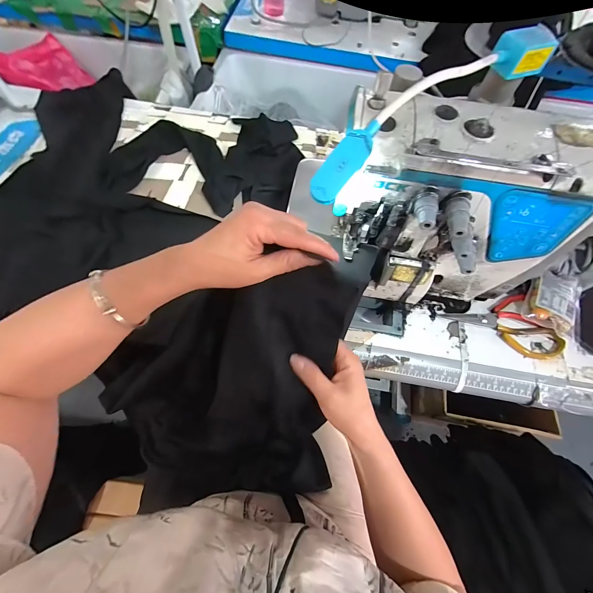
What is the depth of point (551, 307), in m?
0.43
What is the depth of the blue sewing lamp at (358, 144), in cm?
29.1
